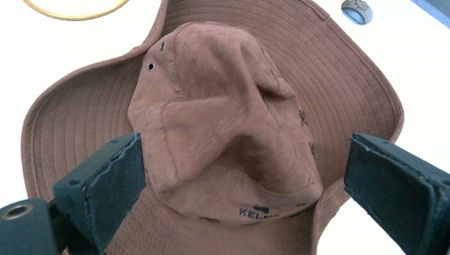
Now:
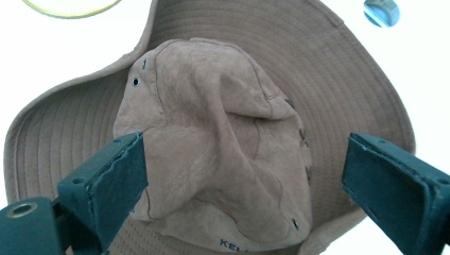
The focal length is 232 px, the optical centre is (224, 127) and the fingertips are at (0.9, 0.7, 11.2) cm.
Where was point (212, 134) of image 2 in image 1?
[236, 94]
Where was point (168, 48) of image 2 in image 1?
[186, 28]
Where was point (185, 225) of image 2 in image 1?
[205, 197]
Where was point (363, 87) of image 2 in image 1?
[351, 70]
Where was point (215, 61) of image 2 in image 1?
[233, 34]
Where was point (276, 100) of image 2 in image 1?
[280, 79]
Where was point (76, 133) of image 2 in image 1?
[89, 121]
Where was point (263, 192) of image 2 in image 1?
[286, 142]
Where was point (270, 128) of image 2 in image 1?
[275, 105]
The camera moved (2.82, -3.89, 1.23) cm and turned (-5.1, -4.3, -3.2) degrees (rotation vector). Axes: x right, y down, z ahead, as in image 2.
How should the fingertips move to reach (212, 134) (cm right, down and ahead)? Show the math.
Same point in image 1: (236, 94)
Lens distortion: small
Without the rotation = (236, 94) rotated by (5.1, 4.3, 3.2) degrees = (256, 74)
Shift in y = 74 - 134 = -60 px
Pixels from centre = 74 - 127 = -53 px
Depth = (focal length * move down - pixels from centre * move ahead) / shift = (232 * (-3.89) - (-53) * 1.23) / (-60) = (-902.48 - (-65.19)) / (-60) = -837.29 / (-60) = 14.0 cm
Right of the camera = (x - centre x) * depth / focal length = (212 - 224) * 14.0 / 232 = -0.7 cm
Down from the camera = (y - centre y) * depth / focal length = (134 - 127) * 14.0 / 232 = 0.4 cm
From the fingertips = (right, down, depth) - fingertips = (-0.7, 0.4, 14.0) - (0.9, 0.7, 11.2) = (-1.6, -0.3, 2.8) cm
Between the fingers? no
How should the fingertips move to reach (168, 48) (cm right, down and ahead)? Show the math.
Same point in image 1: (186, 28)
Lens distortion: small
Without the rotation = (186, 28) rotated by (5.1, 4.3, 3.2) degrees = (209, 2)
Shift in y = 2 - 48 = -46 px
Pixels from centre = 2 - 127 = -125 px
Depth = (focal length * move down - pixels from centre * move ahead) / shift = (232 * (-3.89) - (-125) * 1.23) / (-46) = (-902.48 - (-153.75)) / (-46) = -748.73 / (-46) = 16.3 cm
Right of the camera = (x - centre x) * depth / focal length = (168 - 224) * 16.3 / 232 = -3.9 cm
Down from the camera = (y - centre y) * depth / focal length = (48 - 127) * 16.3 / 232 = -5.6 cm
From the fingertips = (right, down, depth) - fingertips = (-3.9, -5.6, 16.3) - (0.9, 0.7, 11.2) = (-4.8, -6.3, 5.1) cm
Between the fingers? no
